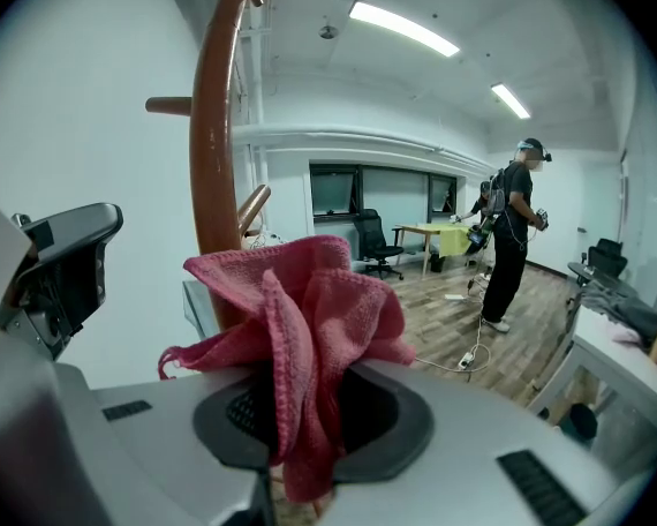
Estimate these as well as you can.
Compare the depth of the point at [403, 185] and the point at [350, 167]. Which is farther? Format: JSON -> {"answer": "point at [403, 185]"}
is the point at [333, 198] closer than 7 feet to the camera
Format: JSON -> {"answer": false}
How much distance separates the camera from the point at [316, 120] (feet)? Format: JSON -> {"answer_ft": 6.9}
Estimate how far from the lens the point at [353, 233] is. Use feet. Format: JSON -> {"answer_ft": 11.0}
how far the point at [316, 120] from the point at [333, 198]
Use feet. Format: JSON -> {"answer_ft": 4.5}
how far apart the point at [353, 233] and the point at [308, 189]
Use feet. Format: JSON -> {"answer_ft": 4.1}
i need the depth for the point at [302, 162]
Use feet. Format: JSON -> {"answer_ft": 7.8}
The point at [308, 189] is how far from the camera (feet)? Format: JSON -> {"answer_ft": 8.3}
